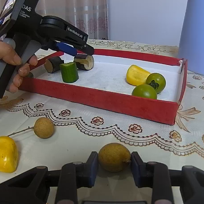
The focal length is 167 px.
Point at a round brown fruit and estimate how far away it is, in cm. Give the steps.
Pixel: (114, 156)
Edges: (114, 142), (114, 172)
Span in the image = 172 - 142 = 30 px
Actual span ≈ 2.6 cm
Distance = focal length · actual span / span in the image = 167 · 2.6 / 30 = 14.5 cm
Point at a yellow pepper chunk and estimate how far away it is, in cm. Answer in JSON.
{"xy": [2, 157], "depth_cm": 14.2}
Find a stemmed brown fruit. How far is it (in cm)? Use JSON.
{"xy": [43, 128], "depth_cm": 18.6}
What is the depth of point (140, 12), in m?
1.038
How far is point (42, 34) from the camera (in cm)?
21.3
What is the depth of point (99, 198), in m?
0.133
